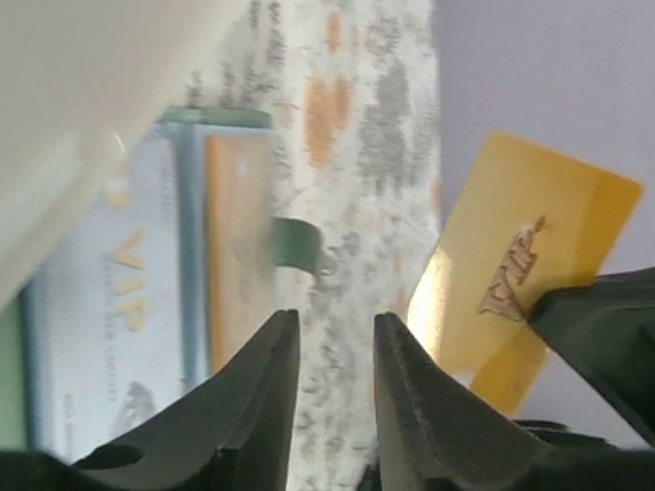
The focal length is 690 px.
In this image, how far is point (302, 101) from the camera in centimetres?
33.0

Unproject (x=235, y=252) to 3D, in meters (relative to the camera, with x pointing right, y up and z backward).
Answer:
(-0.032, -0.002, -0.243)

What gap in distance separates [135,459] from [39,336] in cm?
9.2

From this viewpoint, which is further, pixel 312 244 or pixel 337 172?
pixel 337 172

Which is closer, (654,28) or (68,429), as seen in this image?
(68,429)

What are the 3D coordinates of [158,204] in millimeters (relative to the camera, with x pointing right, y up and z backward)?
(-47, 11, -194)

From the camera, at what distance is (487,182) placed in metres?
0.18

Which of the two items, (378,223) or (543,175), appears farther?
(378,223)

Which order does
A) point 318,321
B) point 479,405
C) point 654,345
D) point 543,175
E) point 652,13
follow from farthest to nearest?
point 652,13 → point 318,321 → point 654,345 → point 543,175 → point 479,405

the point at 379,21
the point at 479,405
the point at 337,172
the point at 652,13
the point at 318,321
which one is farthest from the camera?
the point at 652,13

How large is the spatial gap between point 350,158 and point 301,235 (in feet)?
0.41

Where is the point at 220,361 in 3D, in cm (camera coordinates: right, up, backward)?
(-3.6, -3.9, -23.5)

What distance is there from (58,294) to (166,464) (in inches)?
3.89

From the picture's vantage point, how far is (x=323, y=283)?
1.217 ft

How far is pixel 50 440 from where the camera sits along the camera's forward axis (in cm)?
16.0

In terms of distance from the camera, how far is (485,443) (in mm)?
78

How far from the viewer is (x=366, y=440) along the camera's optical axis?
0.47 m

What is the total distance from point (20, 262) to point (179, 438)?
0.04 metres

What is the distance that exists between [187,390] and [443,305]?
0.274ft

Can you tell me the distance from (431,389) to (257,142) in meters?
0.17

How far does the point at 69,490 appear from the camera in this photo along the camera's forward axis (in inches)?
1.43

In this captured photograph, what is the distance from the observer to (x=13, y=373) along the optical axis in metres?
0.15

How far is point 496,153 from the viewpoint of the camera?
0.18 m
